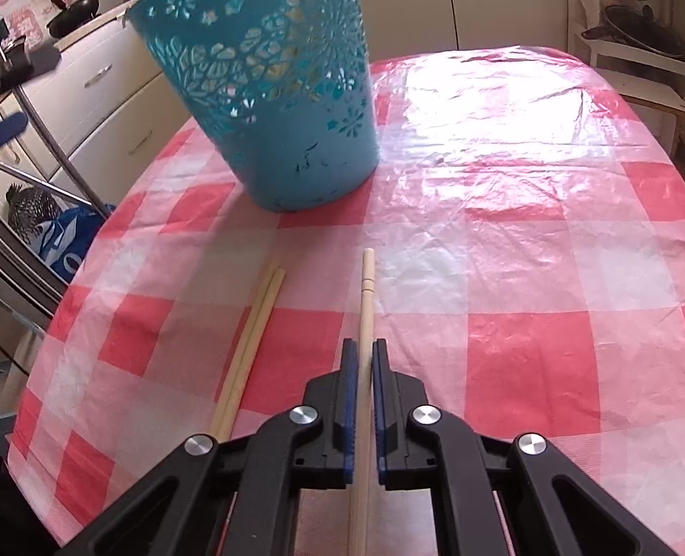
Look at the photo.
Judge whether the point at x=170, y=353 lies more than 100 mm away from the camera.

yes

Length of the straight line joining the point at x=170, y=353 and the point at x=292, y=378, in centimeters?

8.1 cm

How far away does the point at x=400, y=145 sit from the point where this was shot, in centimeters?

22.4 cm

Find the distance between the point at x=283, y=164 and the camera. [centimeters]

17.8 cm

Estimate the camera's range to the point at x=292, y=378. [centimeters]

14.6 cm

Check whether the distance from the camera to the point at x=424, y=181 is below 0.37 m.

yes

